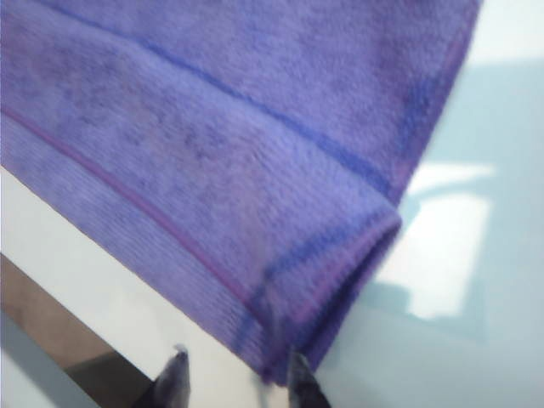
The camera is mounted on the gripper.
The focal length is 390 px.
Give the sideways, vertical and forward/back distances from the fingertips to the cloth at 255,170. No need to be exact. Answer: 0 cm right, 2 cm up and 6 cm forward
